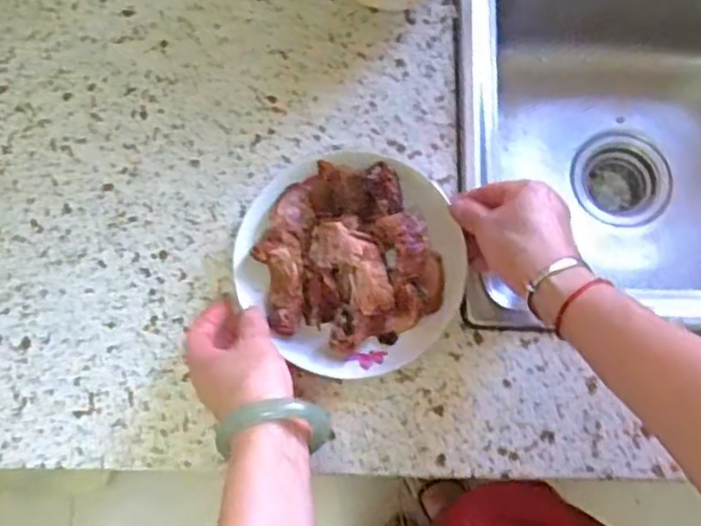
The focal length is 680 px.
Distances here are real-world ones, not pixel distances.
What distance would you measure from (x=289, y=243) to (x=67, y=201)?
7.71 inches

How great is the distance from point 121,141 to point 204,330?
0.614ft

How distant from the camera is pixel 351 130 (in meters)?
0.566

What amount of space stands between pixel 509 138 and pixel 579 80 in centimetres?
10.5

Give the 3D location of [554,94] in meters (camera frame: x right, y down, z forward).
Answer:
(0.238, -0.196, 0.798)

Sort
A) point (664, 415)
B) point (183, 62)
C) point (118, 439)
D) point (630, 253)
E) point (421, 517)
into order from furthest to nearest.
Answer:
point (421, 517), point (630, 253), point (183, 62), point (118, 439), point (664, 415)

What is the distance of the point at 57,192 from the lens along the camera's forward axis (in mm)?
560

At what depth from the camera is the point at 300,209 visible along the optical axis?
52.8 centimetres

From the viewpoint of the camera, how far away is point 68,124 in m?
0.571

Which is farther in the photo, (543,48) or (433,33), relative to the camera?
(543,48)

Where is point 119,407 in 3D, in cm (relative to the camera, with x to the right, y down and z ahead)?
(-17.6, 11.0, 52.2)

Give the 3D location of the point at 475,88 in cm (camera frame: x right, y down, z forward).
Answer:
(10.4, -14.5, 57.0)

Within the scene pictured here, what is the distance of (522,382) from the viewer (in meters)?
0.518

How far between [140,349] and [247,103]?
21.9cm

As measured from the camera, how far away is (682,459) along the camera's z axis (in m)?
0.351

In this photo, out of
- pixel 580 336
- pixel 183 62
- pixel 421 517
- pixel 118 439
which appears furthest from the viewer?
pixel 421 517

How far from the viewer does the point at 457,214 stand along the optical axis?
1.675 feet

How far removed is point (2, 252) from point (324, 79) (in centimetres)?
29.8

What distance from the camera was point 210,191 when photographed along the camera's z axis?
1.824 feet

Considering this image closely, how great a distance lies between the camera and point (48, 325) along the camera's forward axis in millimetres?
537

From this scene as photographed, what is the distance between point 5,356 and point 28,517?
0.919 meters

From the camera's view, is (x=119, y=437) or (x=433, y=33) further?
(x=433, y=33)

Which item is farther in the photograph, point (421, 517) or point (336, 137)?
point (421, 517)
